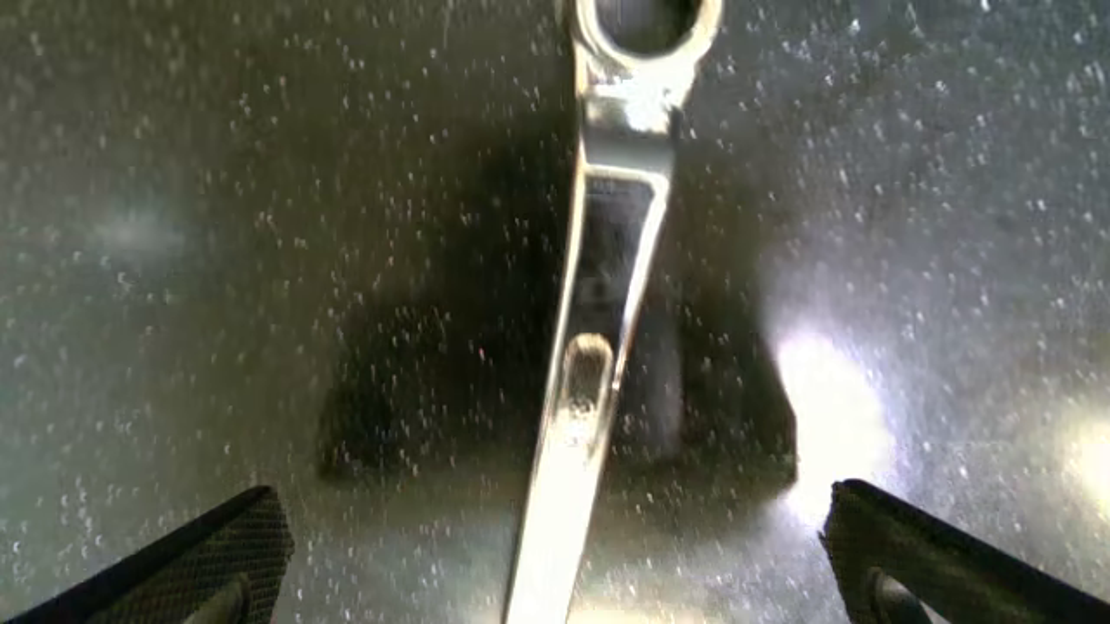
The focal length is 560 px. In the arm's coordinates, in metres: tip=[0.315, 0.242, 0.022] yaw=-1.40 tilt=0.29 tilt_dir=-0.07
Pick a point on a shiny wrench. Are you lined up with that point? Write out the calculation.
Shiny wrench: pixel (590, 347)
Where the gripper would land: (544, 502)
Offset right in the image ≈ 0.008 m
Offset up in the image ≈ 0.029 m
Image right, in the arm's axes = (cos(yaw), sin(yaw)) = (cos(-1.40), sin(-1.40)) = (0.170, -0.985)
Image up, in the arm's axes = (-sin(yaw), cos(yaw)) = (0.985, 0.170)
Move = offset right × image right + offset up × image up = 0.008 × (0.170, -0.985) + 0.029 × (0.985, 0.170) = (0.030, -0.003) m
New position = tip + move = (0.315, 0.242) + (0.030, -0.003) = (0.345, 0.239) m
Distance to move = √(0.030² + (-0.003)²) = 0.030 m
Lined up (within 0.02 m)? 0.030 ≥ 0.02, so no
